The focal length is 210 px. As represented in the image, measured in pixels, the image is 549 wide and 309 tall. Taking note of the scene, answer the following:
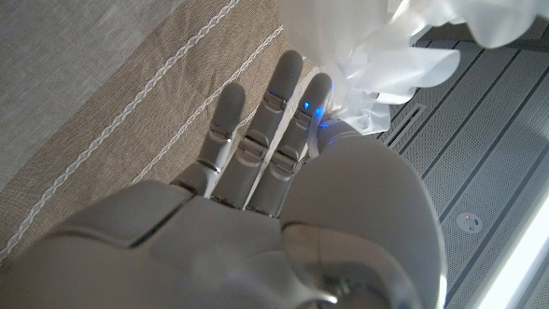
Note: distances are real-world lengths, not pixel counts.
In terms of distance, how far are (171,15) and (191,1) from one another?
1.86 inches

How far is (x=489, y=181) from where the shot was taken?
1152mm

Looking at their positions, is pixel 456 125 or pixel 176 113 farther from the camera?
pixel 456 125

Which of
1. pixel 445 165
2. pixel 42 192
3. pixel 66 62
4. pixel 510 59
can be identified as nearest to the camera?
pixel 66 62

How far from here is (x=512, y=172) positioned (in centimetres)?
113.0

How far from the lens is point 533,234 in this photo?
915mm

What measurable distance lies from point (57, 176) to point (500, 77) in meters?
2.364

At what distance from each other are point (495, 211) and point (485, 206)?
4.2 cm

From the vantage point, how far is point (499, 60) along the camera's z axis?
149.8 cm

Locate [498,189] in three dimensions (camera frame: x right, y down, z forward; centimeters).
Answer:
(129.6, 18.5, 111.8)

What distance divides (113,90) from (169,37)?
141mm

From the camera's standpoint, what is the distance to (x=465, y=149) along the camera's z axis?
1294mm

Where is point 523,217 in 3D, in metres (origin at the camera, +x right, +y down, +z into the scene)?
(1.318, 0.311, 1.010)

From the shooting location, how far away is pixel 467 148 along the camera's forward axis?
4.239ft

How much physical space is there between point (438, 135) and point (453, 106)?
0.268 metres

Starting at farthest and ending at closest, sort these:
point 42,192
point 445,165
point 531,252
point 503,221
point 445,165 → point 503,221 → point 531,252 → point 42,192

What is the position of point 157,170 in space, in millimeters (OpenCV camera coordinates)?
(-288, 37, 533)

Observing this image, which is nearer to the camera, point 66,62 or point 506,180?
point 66,62

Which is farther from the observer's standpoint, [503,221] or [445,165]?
[445,165]

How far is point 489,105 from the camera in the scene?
4.501ft

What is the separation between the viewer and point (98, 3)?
362 mm

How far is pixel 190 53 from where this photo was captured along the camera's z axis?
462mm

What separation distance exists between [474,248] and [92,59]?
5.404 ft
